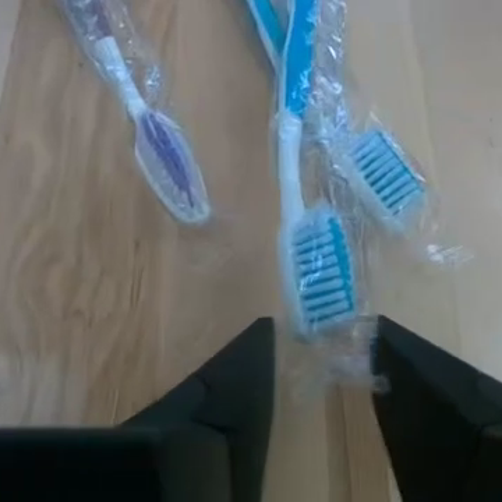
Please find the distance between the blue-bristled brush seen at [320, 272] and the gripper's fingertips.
Around 17 millimeters, I'd say.
